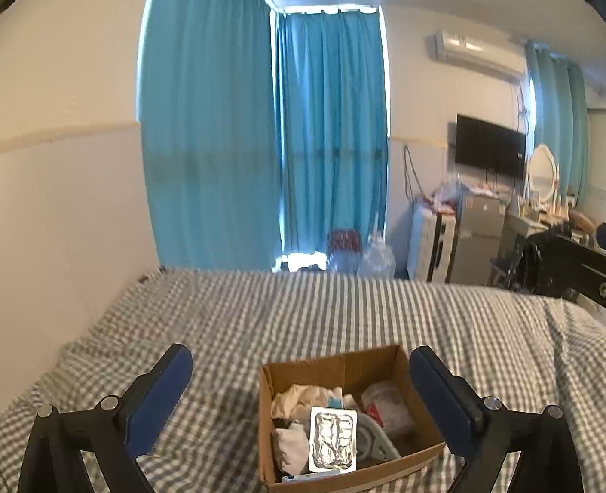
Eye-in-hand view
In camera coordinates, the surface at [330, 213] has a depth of 237.7cm.
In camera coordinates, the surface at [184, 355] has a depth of 9.5cm.
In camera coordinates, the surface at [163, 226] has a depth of 92.1cm.
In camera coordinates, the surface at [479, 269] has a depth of 173.8cm.
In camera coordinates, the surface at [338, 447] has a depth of 27.2cm.
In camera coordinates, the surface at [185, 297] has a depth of 65.5cm.
